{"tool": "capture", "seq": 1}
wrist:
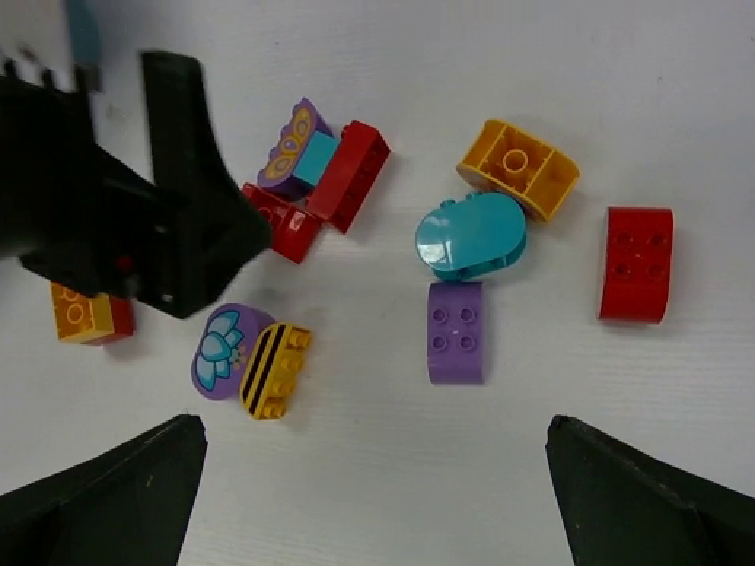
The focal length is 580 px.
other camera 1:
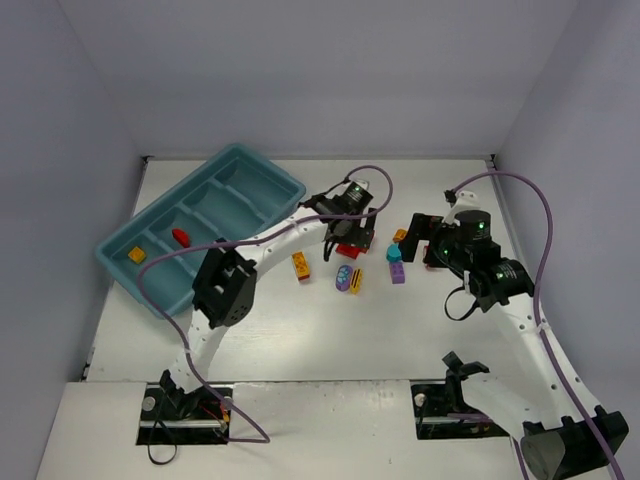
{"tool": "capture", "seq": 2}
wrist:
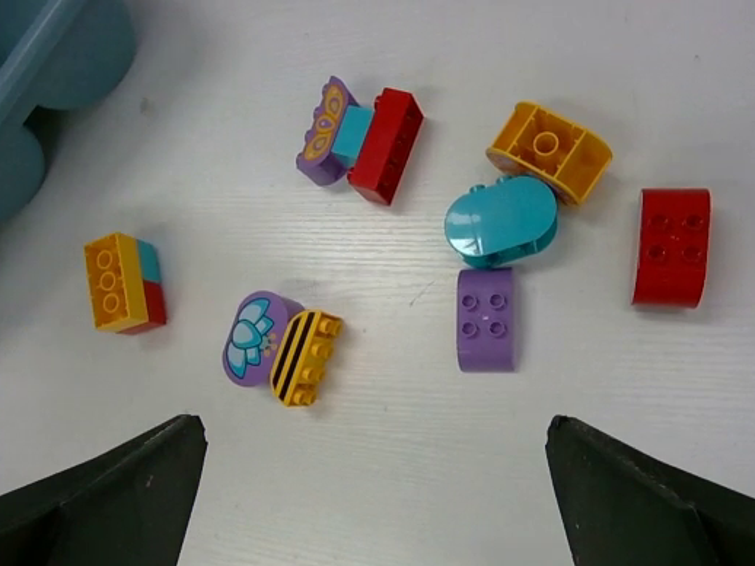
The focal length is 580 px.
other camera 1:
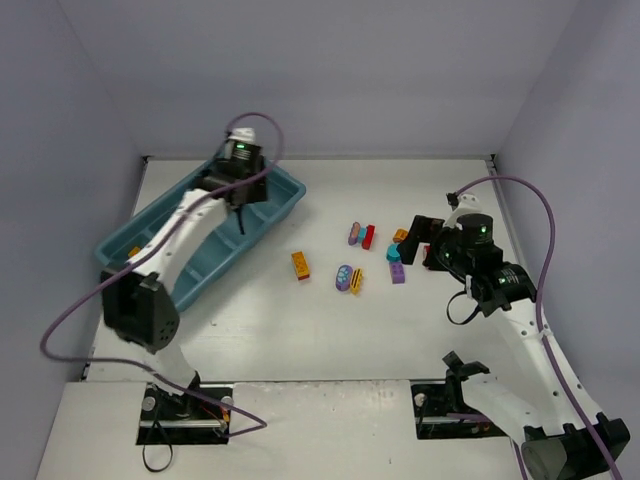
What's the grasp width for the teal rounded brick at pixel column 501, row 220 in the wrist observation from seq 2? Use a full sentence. Edge to edge, the teal rounded brick at pixel column 501, row 220 in the wrist observation from seq 2 spans 6.3cm.
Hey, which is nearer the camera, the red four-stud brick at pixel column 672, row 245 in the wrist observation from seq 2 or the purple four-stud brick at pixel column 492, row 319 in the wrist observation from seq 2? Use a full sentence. From the camera's viewpoint, the closer of the red four-stud brick at pixel column 672, row 245 in the wrist observation from seq 2 and the purple four-stud brick at pixel column 492, row 319 in the wrist observation from seq 2 is the red four-stud brick.
